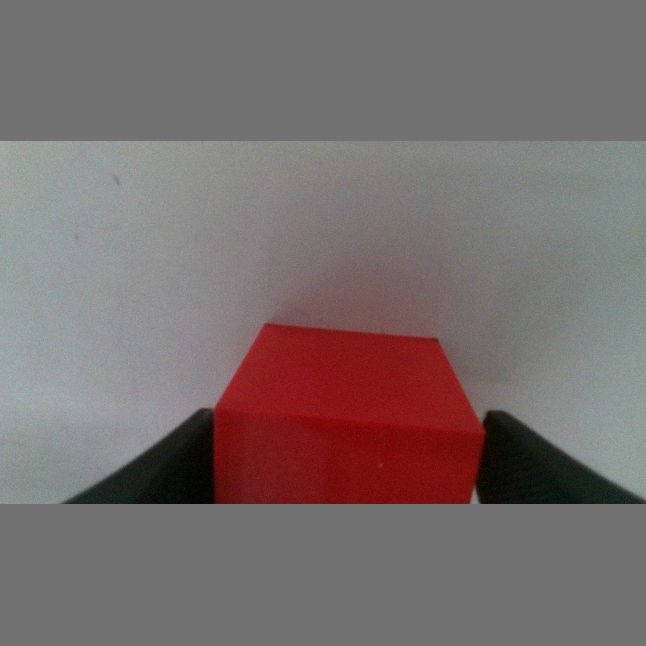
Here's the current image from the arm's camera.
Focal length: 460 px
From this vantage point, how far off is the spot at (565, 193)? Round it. around 12 cm
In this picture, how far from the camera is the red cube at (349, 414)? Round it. around 9 cm
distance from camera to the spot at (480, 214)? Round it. around 12 cm
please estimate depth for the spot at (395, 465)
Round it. around 9 cm
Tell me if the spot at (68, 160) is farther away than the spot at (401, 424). yes
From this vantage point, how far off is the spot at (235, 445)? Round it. around 9 cm
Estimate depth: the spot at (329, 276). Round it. around 13 cm
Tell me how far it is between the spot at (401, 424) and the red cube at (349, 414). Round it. around 1 cm
